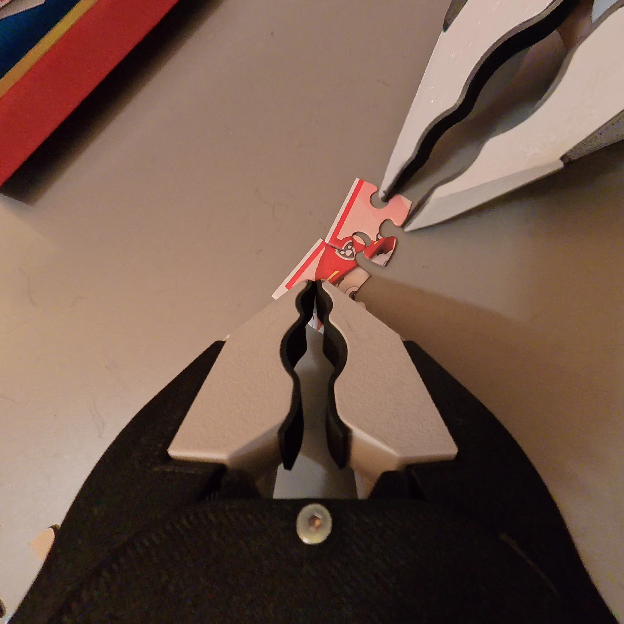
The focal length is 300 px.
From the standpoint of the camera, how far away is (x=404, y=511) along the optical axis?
51mm

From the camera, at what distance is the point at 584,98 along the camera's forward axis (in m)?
0.095

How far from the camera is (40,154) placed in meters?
0.176

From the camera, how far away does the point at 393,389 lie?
8.0 cm

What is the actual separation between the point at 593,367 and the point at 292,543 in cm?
16.7

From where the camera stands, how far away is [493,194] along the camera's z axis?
0.122 meters

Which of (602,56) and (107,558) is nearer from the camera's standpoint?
(107,558)

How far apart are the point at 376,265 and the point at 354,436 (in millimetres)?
104

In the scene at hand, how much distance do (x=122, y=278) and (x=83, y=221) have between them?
40 millimetres

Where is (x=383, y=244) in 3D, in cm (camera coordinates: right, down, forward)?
(3.8, -3.5, 15.6)

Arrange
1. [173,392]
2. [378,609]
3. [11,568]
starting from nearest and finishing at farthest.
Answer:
[378,609]
[173,392]
[11,568]

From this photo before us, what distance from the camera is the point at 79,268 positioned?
16.4cm

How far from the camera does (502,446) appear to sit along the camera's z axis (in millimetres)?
65

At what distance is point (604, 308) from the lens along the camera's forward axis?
5.65 inches

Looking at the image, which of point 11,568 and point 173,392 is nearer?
point 173,392

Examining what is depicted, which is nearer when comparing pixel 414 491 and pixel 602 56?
pixel 414 491

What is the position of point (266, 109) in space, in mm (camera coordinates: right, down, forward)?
(-25, -114, 173)

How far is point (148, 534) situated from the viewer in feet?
0.160

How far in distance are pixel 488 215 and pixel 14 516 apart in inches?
10.87

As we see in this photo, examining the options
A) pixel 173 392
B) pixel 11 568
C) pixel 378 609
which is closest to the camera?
pixel 378 609

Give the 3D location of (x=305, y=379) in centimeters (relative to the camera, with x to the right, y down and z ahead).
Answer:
(-0.3, 3.3, 14.8)

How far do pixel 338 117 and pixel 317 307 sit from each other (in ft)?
0.378

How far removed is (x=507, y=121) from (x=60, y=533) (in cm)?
23.5
